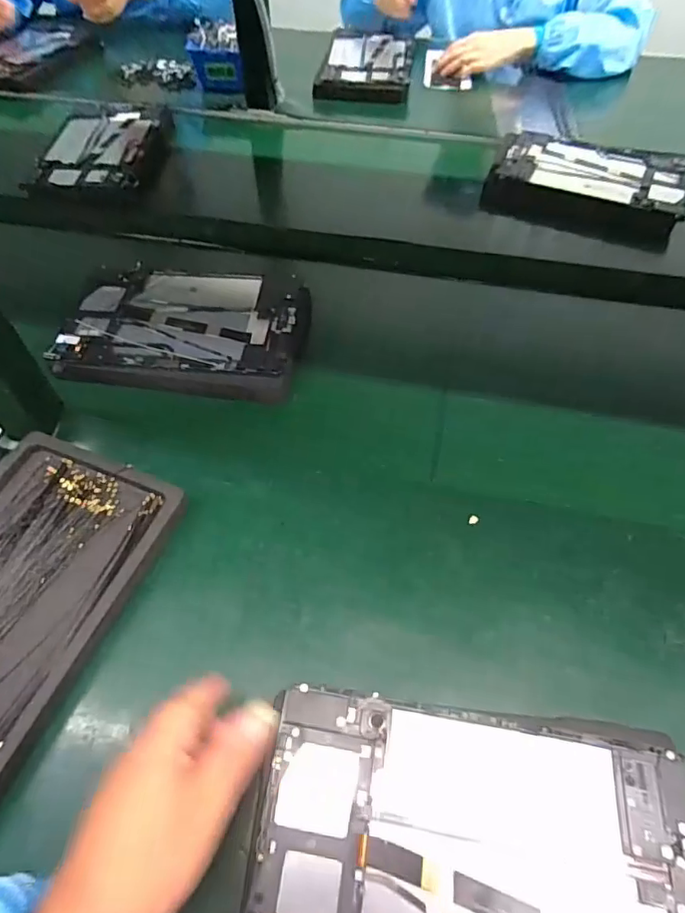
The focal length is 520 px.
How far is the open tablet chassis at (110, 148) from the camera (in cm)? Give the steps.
Endpoints: (38, 159), (167, 159)
True size ≈ 19.0 cm
Size in the image = 167 - 38 = 129 px
Depth = focal length * true size / size in the image = 520 * 19.0 / 129 = 76.6 cm
